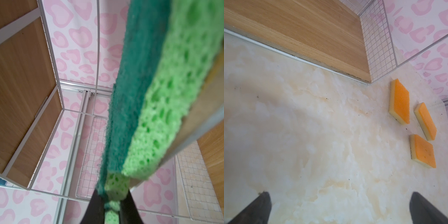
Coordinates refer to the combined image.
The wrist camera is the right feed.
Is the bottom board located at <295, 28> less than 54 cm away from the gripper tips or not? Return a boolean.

true

